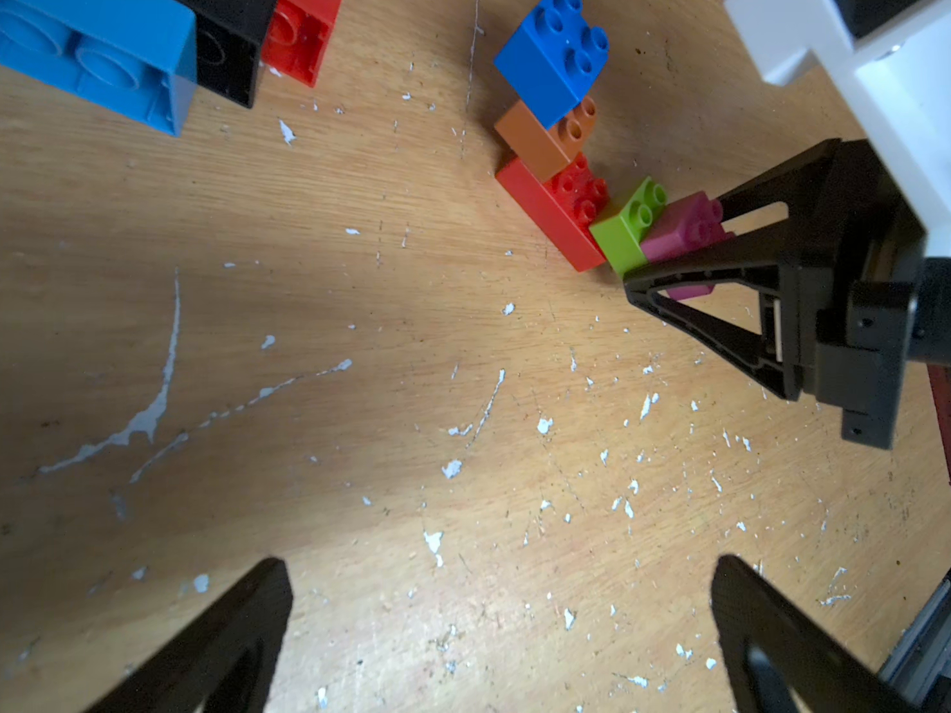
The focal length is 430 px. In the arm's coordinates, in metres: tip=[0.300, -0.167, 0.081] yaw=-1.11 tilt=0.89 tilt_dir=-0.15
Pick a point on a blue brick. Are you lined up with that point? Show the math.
Blue brick: at (32, 3)
Going straight down, the gripper lands at: (373, 523)
Gap right in the image ≈ -0.098 m
Gap up in the image ≈ 0.119 m
Image right, in the arm's axes = (cos(yaw), sin(yaw)) = (cos(-1.11), sin(-1.11)) = (0.445, -0.896)
Image up, in the arm's axes = (-sin(yaw), cos(yaw)) = (0.896, 0.445)
Move = gap right × image right + gap up × image up = -0.098 × (0.445, -0.896) + 0.119 × (0.896, 0.445) = (0.063, 0.141) m
New position = tip + move = (0.300, -0.167) + (0.063, 0.141) = (0.363, -0.026) m
Length of the move = √(0.063² + 0.141²) = 0.154 m
Lined up (within 0.02 m)? 0.154 ≥ 0.02, so no
